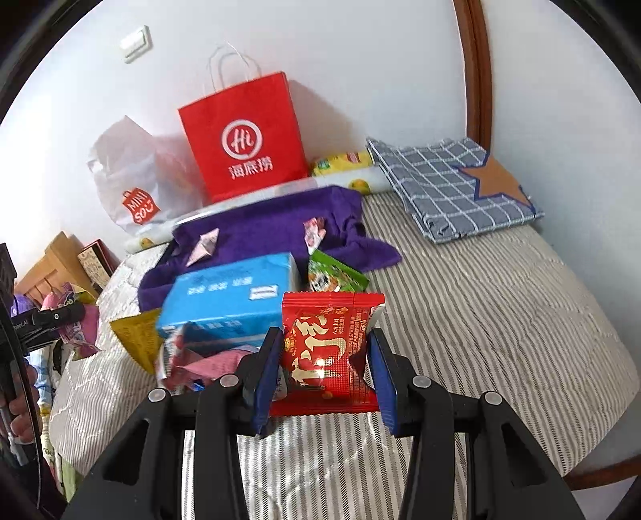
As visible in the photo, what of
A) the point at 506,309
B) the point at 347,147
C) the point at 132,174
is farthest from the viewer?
the point at 347,147

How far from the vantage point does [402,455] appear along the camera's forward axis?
0.146 m

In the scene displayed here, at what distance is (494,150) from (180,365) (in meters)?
0.756

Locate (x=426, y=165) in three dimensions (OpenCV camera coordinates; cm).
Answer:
(19.9, -21.4, 43.0)

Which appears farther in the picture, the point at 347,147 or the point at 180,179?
the point at 347,147

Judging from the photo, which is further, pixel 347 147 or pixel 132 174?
pixel 347 147

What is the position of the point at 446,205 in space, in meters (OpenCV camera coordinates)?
(0.185, -0.103, 0.340)

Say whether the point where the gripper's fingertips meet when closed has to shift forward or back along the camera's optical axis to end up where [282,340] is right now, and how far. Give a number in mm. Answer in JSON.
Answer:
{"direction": "back", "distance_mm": 21}

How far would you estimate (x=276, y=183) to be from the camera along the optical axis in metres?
0.485

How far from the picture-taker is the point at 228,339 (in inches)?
8.98

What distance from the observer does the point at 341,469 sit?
147mm

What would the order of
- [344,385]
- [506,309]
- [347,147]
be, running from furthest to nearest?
[347,147] → [506,309] → [344,385]

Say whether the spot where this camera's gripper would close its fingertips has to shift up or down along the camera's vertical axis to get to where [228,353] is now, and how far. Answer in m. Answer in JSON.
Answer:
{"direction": "down", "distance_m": 0.028}

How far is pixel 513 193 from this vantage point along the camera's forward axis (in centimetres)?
33.9

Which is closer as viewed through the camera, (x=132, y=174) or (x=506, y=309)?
(x=506, y=309)

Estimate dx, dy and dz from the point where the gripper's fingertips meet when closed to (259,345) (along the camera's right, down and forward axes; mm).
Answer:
(-70, 37, 109)

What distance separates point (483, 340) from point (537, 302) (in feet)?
0.342

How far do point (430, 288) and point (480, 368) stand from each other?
111mm

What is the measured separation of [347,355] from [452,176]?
17.38 inches

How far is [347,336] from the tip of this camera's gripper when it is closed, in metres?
0.026

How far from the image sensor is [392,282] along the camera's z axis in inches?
11.21

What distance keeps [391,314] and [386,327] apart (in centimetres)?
1.8

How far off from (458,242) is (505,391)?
0.218 meters

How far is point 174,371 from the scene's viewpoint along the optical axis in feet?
0.555

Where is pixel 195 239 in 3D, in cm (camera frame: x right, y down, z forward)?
(-26.3, -6.7, 44.4)

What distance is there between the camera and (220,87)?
0.402 metres

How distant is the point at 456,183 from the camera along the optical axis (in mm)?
390
